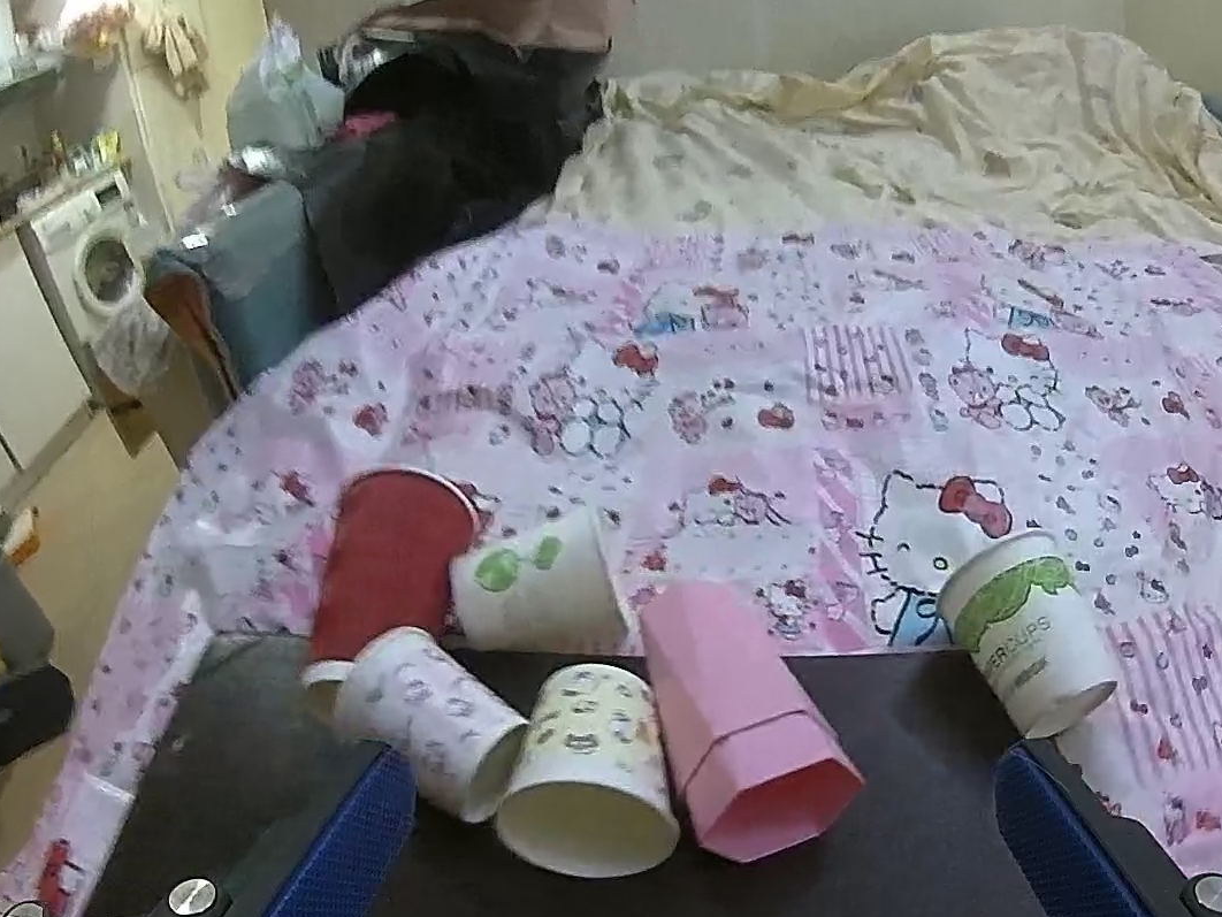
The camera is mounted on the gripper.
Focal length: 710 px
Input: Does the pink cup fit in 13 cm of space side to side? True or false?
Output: true
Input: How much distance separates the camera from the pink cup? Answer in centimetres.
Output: 24.3
